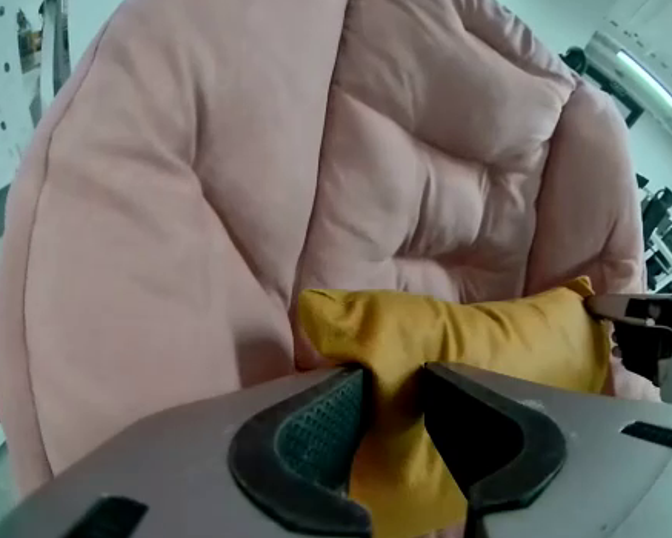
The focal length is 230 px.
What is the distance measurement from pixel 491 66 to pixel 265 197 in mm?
270

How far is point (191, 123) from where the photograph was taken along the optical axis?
0.102m

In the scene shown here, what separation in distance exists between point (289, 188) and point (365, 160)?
0.083 metres

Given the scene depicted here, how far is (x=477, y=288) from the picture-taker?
296mm

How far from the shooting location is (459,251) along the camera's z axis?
28.7 centimetres

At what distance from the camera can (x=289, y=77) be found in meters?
0.136

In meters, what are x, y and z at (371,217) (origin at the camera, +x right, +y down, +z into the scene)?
(0.035, -0.053, 0.232)

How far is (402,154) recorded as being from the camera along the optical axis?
8.60 inches

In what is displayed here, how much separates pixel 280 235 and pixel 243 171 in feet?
0.196

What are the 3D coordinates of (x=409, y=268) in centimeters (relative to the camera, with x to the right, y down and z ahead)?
(9.3, 0.0, 28.6)

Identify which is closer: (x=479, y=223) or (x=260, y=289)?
(x=260, y=289)

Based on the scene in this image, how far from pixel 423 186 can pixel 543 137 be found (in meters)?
0.214

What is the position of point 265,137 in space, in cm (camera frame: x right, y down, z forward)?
(-4.9, -8.4, 14.1)

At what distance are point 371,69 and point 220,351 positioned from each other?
25.2 centimetres

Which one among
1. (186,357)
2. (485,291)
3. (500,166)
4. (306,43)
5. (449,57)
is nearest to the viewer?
(186,357)

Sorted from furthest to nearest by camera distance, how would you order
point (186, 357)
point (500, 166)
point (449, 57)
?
point (500, 166) > point (449, 57) > point (186, 357)

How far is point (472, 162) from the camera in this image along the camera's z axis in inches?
9.78

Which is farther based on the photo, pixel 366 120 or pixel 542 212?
pixel 542 212

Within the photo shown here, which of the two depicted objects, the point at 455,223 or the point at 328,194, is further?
the point at 455,223

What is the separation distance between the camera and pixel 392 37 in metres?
0.153

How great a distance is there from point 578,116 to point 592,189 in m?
0.131

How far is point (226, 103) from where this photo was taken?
0.111 m

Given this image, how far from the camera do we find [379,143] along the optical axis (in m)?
0.207
